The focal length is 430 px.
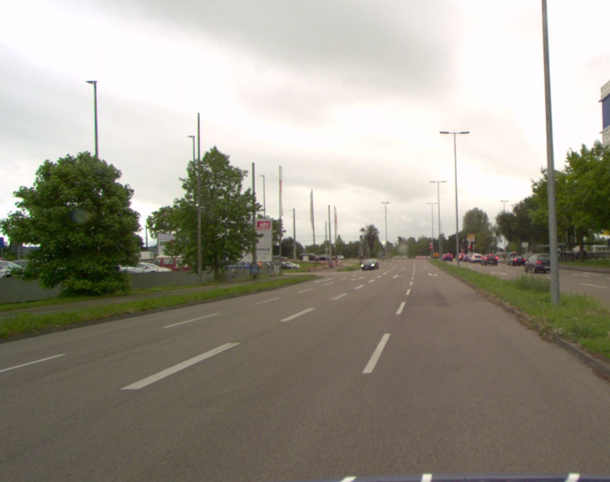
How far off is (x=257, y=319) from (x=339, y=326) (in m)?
3.43

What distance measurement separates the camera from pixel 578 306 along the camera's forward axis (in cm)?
865

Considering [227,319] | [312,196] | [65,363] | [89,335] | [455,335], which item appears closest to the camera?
[455,335]

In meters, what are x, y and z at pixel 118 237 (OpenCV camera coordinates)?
(-7.78, -0.11, 22.70)

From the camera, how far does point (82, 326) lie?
46.5 feet

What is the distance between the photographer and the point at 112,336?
12.5 m

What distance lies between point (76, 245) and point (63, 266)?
1.14m

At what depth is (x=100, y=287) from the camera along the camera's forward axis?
22740 millimetres

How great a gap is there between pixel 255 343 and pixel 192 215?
84.3 ft

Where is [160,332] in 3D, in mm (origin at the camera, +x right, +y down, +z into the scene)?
(-3456, 2379, 12663)

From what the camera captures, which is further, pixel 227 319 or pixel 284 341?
pixel 227 319

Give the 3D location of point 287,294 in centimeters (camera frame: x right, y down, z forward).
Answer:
(-59, 283, 2405)

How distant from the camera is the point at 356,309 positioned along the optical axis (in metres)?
14.3

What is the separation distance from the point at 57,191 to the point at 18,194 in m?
1.55

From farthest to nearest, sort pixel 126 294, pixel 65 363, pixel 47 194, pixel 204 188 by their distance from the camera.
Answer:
1. pixel 204 188
2. pixel 126 294
3. pixel 47 194
4. pixel 65 363

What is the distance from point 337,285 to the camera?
28787 millimetres

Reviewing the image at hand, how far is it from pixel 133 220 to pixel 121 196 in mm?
1250

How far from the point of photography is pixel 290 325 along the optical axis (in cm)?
1199

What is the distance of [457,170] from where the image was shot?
36038 millimetres

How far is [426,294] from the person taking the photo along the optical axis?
702 inches

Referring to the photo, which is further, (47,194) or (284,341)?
(47,194)

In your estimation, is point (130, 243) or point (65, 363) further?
point (130, 243)

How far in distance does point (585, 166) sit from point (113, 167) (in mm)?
39433
